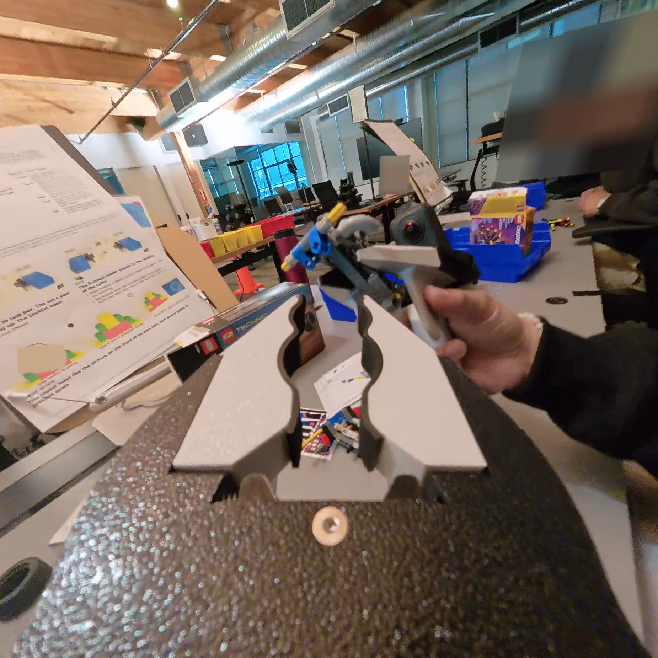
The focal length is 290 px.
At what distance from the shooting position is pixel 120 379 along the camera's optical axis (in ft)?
1.377

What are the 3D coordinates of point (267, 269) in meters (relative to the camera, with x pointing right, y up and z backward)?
(-1.065, 1.021, -4.978)

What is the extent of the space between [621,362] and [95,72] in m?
6.377

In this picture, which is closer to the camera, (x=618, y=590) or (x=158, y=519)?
(x=158, y=519)

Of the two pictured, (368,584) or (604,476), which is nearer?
(368,584)

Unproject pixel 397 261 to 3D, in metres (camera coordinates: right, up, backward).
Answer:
(0.038, 0.038, -0.161)

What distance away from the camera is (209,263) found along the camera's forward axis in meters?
0.564

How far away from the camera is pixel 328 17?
3091 millimetres

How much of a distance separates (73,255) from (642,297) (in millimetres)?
1379

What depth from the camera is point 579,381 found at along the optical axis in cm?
22.0

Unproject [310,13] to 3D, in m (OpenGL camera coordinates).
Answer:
(-0.201, 3.302, -3.014)

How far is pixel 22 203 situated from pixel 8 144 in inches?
4.63

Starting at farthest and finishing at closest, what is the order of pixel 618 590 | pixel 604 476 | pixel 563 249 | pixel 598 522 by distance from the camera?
pixel 563 249 > pixel 604 476 > pixel 598 522 > pixel 618 590

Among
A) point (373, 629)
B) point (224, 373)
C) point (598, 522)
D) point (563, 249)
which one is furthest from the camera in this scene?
point (563, 249)

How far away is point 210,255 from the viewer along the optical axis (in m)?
1.910

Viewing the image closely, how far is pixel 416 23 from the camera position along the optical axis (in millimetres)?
4333

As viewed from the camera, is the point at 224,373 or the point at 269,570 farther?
the point at 224,373

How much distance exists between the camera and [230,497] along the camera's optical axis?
6.3cm

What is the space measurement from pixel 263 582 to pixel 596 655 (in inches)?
1.81

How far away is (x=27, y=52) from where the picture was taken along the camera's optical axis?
3614 millimetres

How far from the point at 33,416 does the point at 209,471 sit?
460 millimetres

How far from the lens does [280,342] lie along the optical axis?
102 millimetres

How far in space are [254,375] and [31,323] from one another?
48.2 cm
